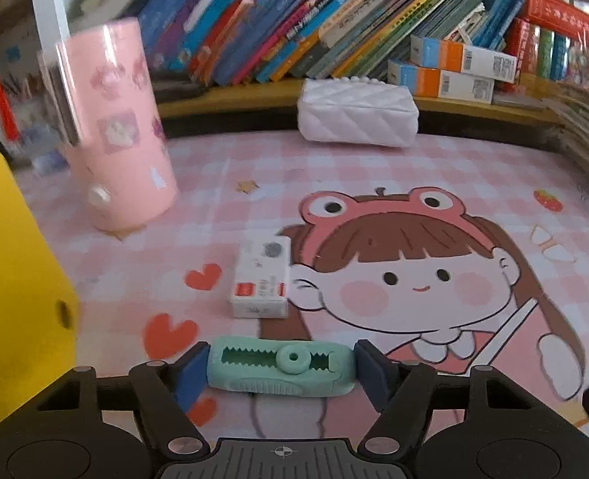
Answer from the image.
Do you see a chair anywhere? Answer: No.
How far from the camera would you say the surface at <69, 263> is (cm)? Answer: Around 22.6 cm.
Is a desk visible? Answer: Yes.
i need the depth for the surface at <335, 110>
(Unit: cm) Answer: Around 31.2 cm.
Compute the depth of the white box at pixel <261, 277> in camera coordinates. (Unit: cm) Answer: Around 18.6 cm.
